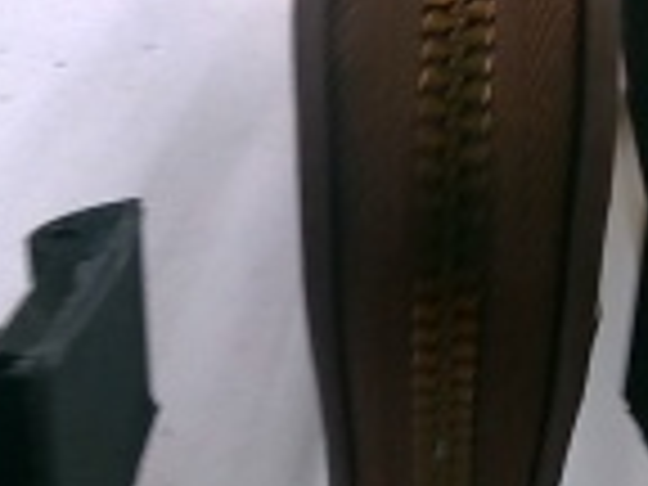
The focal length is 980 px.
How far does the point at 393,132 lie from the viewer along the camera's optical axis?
99 millimetres

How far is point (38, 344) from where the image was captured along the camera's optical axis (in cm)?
8.0

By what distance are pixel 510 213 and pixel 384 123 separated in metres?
0.02

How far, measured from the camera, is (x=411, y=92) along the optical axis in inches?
3.89

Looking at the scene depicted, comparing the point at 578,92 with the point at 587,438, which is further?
the point at 587,438

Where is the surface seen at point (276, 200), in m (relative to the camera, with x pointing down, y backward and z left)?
(-0.013, -0.296, 0.014)

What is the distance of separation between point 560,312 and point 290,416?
140mm

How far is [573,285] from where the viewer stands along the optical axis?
102 millimetres

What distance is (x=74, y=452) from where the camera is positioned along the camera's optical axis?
8.3 cm

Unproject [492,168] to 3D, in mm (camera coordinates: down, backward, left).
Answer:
(-7, -99, -17)

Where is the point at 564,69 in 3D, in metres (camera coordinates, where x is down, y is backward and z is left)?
(-0.017, -0.098, -0.024)

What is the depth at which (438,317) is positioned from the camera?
0.10 m

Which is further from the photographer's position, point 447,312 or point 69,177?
point 69,177

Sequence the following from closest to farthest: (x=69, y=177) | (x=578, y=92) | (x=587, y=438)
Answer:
(x=578, y=92) → (x=587, y=438) → (x=69, y=177)

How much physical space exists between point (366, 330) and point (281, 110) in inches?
9.22

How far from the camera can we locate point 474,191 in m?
0.10

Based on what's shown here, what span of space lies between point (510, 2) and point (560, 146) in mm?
15

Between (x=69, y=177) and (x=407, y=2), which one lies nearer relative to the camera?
(x=407, y=2)

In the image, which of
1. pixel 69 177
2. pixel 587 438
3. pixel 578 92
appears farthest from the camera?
pixel 69 177

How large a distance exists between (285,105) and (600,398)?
14.5cm

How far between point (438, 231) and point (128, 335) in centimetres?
3.3

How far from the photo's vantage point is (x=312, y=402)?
239 mm

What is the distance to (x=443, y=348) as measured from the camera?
0.341 feet
